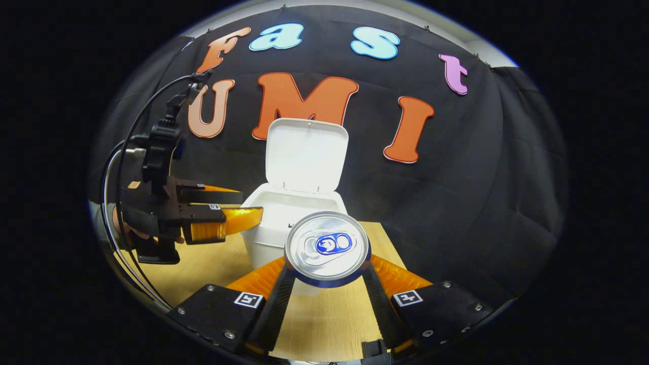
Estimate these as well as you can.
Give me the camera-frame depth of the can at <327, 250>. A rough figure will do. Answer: Approx. 108 mm
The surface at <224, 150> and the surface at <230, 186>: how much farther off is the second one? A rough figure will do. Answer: Approx. 82 mm
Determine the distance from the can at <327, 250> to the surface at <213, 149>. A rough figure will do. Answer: Approx. 592 mm
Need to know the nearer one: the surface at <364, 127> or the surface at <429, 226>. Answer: The surface at <364, 127>
